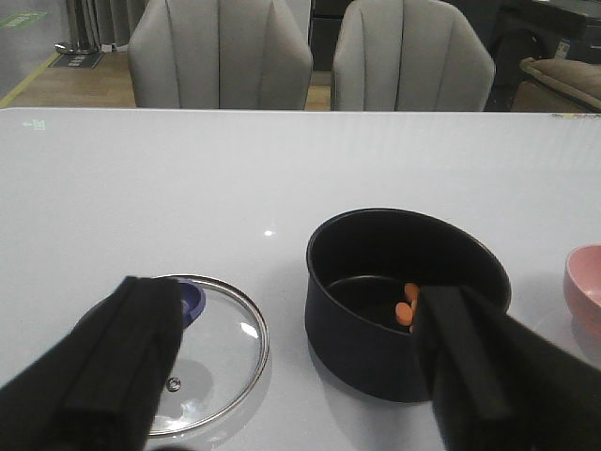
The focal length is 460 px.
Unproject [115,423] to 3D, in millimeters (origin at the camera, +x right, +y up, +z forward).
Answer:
(-29, -34, 73)

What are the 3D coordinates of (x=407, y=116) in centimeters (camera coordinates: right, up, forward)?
(21.5, 17.8, 93.8)

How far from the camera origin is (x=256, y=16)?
4.147 feet

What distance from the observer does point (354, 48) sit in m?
1.27

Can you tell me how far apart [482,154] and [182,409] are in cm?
65.4

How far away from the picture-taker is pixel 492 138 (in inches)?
34.38

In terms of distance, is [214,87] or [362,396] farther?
[214,87]

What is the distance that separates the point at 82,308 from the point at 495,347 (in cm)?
43.5

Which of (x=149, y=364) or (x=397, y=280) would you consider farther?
(x=397, y=280)

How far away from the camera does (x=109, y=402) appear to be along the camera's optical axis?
73 mm

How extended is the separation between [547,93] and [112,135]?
1.57 meters

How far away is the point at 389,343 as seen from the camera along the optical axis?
0.33m

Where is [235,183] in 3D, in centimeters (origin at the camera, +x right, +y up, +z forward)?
(-9.5, 3.0, 65.8)

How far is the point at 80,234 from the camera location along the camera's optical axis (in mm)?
534

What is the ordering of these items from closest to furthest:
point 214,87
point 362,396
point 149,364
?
point 149,364, point 362,396, point 214,87

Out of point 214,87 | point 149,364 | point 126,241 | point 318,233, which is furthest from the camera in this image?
point 214,87

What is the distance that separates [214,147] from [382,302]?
0.41 m

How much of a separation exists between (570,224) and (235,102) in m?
0.96

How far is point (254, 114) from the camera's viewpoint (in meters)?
0.88

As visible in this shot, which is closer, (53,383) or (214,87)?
(53,383)

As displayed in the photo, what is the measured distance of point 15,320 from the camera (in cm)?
42.0

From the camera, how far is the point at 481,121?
0.94 meters

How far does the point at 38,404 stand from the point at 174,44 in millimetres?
1282
